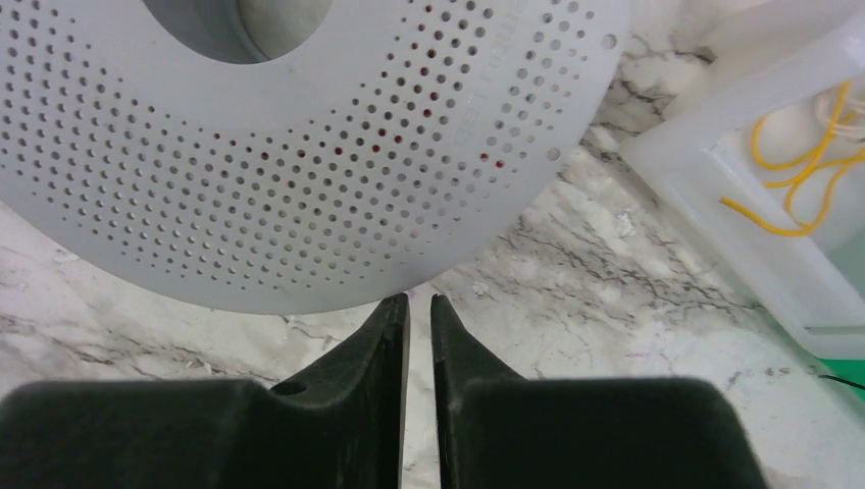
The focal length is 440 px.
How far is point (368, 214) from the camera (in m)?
0.126
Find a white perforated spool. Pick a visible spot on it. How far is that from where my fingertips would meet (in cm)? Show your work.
Where the fingertips would meet: pixel (419, 303), depth ≈ 14.9 cm
White perforated spool: pixel (281, 185), depth ≈ 12.2 cm
Forward = object depth − fingertip depth = 12.2 − 14.9 = -2.7 cm
Right of the fingertips ≈ -3.7 cm
Down from the fingertips ≈ -3.6 cm
Total distance = √(forward² + right² + down²) = √((-2.7)² + (-3.7)² + (-3.6)²) = 5.8 cm
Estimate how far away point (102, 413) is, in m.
0.033
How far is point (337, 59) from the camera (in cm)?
11.2
